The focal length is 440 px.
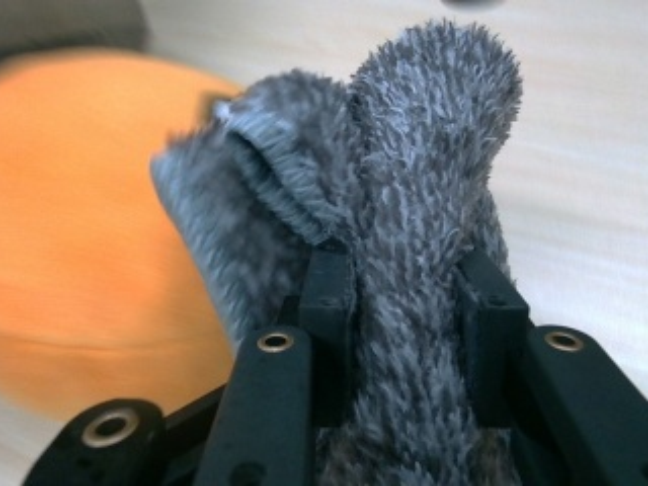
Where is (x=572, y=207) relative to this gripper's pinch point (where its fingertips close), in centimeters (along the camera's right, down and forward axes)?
(9.7, -2.5, 8.2)

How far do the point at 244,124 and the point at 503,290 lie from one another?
2.35 inches

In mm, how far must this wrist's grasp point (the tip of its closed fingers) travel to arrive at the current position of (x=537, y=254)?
104

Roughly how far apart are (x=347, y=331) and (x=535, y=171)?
6.90 inches

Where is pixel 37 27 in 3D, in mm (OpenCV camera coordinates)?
(-217, -164, 349)

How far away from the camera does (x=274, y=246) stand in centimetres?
9.5

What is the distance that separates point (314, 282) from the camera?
0.08 metres

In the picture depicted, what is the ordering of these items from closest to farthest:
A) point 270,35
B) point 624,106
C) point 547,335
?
point 547,335, point 624,106, point 270,35

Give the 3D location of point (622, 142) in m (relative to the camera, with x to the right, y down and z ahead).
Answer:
(0.150, -0.050, 0.210)

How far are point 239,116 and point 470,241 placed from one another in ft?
0.18

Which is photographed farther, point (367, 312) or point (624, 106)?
point (624, 106)

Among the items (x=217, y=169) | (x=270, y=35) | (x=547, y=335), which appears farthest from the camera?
(x=270, y=35)

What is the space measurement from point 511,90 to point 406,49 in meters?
0.03

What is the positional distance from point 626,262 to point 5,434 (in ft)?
0.85

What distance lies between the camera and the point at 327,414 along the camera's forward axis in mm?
75

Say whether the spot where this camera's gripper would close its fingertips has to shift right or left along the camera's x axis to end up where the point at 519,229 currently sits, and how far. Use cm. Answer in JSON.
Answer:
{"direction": "right", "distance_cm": 7.1}

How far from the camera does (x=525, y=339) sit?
0.231 ft

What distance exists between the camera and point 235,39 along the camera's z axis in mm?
328

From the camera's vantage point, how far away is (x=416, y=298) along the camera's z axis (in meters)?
0.08

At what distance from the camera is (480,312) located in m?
0.07

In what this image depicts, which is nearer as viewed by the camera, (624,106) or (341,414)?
(341,414)

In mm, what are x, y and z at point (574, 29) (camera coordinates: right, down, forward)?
(159, -136, 267)

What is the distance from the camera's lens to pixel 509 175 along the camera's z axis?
21.0cm

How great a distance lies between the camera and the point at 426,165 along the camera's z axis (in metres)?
0.09

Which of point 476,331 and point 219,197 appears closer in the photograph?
point 476,331

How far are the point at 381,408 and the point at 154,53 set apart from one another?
0.34m

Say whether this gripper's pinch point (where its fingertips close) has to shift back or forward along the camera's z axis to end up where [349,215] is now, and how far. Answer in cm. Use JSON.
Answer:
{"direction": "back", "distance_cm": 2.3}
